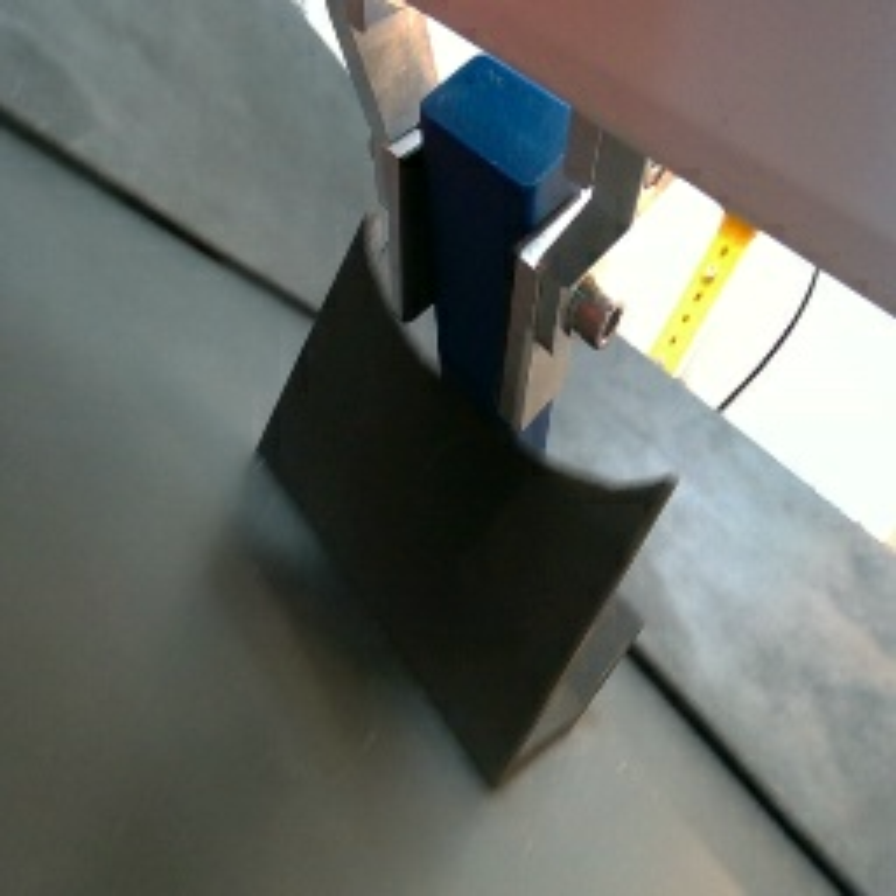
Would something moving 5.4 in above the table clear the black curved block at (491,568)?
yes
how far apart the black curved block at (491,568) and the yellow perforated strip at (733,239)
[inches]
19.3
